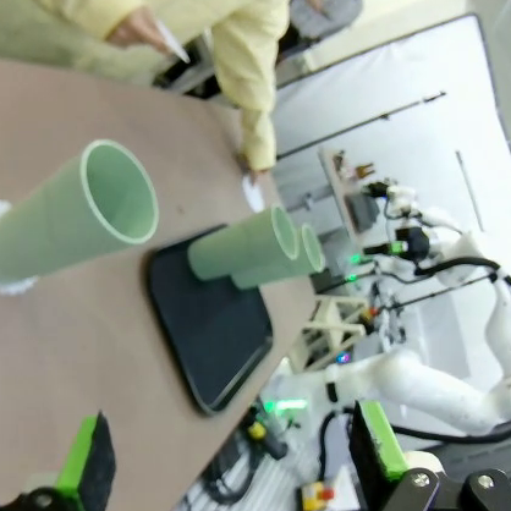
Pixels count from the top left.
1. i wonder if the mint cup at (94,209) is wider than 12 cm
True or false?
false
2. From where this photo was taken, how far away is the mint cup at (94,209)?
31.1 cm
